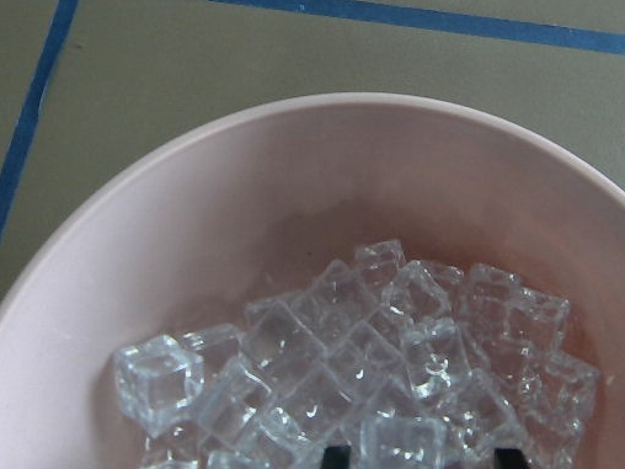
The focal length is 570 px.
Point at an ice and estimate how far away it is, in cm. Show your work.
Location: (158, 376)
Endpoints: (118, 399), (202, 371)
Size in pixels = √((202 − 118)² + (399 − 371)²) = 89 px
Real size ≈ 2.8 cm
Distance = focal length × real size / size in pixels = 570 × 2.8 / 89 = 17.9 cm
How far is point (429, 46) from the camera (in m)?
0.27
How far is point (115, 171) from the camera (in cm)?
25.5
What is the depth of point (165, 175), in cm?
16.0
